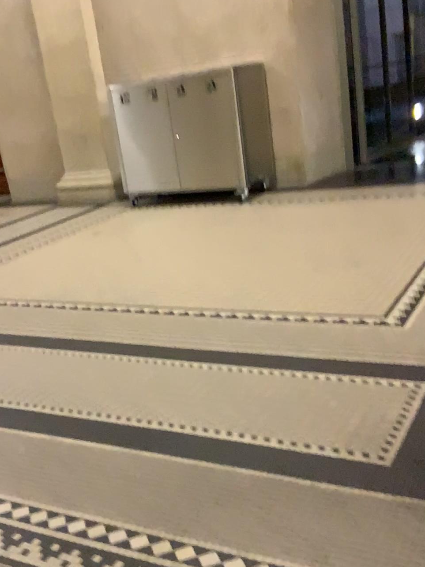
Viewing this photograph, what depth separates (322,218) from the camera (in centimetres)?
470

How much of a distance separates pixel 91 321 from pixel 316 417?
1436mm

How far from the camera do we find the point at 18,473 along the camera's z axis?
2.00 meters

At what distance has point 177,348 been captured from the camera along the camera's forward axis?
278 centimetres

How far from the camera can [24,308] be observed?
355 centimetres

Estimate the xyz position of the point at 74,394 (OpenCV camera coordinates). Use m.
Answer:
(-0.49, 0.39, 2.46)

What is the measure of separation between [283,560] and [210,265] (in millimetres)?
2446

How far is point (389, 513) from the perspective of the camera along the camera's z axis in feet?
5.37

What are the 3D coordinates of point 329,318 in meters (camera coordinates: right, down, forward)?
(0.47, 0.14, 2.87)

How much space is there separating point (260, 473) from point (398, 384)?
0.61m

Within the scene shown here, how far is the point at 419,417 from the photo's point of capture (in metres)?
2.01

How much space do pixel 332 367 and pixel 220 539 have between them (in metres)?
0.94

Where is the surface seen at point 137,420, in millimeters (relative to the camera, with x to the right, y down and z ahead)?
(-237, 433, 2216)

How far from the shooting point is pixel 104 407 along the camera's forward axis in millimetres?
2335

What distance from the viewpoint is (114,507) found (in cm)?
179

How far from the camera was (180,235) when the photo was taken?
15.5 feet
